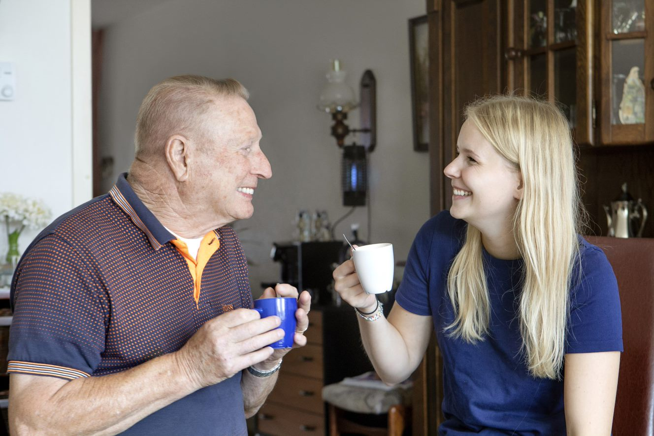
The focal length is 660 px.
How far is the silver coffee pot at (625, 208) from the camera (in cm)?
240.8
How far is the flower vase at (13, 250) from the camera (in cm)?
231.8
